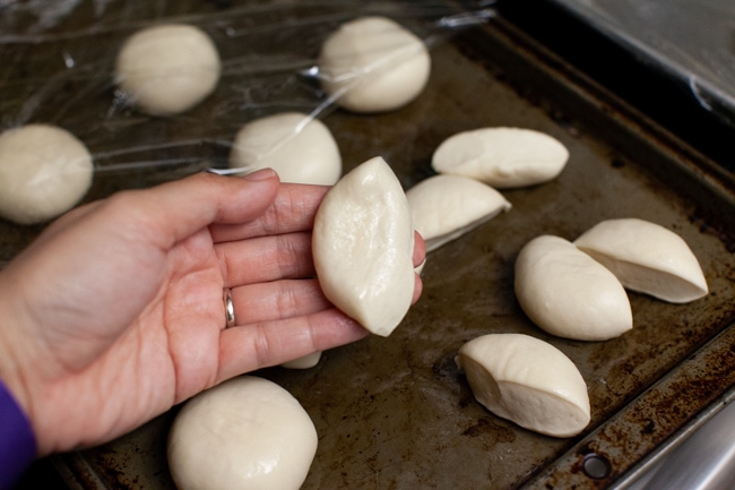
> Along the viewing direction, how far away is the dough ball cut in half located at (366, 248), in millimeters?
Maybe 424 millimeters.
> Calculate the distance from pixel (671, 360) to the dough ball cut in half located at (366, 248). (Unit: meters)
0.147 meters or so.
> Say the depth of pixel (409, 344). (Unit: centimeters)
Pixel (409, 344) sits about 46.3 centimeters away.
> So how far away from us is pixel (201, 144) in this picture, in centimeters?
Estimated at 54.5 centimeters.
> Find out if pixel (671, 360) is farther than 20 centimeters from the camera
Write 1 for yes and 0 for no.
1
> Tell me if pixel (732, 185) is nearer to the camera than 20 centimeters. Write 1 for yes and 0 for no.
0
